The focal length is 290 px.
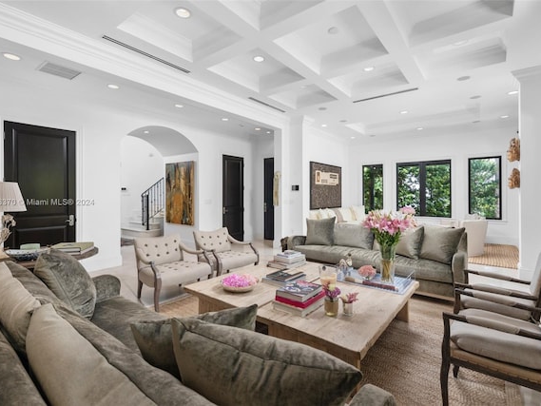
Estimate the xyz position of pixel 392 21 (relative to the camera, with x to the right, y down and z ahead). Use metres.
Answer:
(1.23, -1.83, 2.90)

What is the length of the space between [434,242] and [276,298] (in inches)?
93.9

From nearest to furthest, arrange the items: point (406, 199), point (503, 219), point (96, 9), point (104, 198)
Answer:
point (96, 9) < point (104, 198) < point (503, 219) < point (406, 199)

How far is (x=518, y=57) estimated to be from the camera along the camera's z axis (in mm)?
3581

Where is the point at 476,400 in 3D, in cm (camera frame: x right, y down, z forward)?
(128, 123, 178)

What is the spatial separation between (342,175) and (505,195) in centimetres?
394

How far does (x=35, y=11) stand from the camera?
2.72 metres

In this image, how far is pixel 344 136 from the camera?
8159mm

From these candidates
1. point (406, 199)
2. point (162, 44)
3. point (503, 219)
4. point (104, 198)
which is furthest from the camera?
point (406, 199)

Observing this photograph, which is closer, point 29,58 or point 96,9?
point 96,9

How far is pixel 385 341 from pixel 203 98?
405 centimetres

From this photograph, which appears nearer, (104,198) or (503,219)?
(104,198)

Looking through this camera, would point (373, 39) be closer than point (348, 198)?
Yes

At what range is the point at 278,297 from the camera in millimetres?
2146

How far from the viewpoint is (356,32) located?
3471 mm

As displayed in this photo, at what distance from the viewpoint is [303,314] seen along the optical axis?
1999 mm

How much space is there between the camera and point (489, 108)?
222 inches

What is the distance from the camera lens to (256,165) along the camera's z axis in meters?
8.17

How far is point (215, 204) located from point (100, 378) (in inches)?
254

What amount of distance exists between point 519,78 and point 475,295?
375cm

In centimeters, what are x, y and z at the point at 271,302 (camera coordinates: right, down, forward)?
(1, 77, 224)

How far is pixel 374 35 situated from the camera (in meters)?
3.51

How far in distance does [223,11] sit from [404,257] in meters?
3.44
